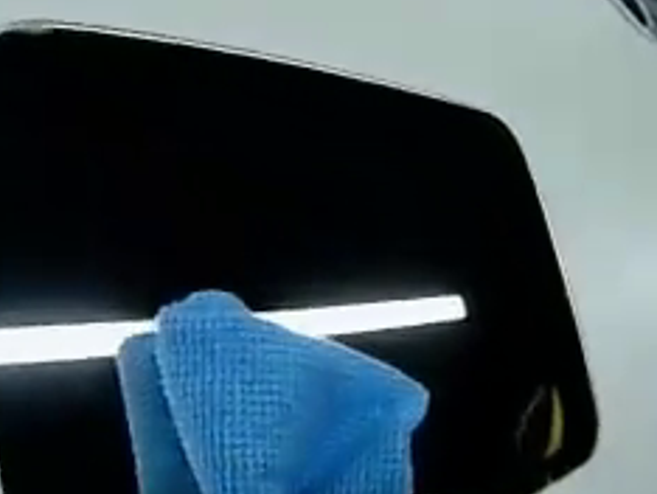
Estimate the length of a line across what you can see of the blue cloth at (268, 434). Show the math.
Physical size ≈ 6.9 cm
Opposite edges: (122, 377), (407, 488)
Apparent size = √((407 - 122)² + (488 - 377)²) = 306 px
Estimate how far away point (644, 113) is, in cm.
42.9
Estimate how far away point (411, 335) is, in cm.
18.5
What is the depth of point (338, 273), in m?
0.178
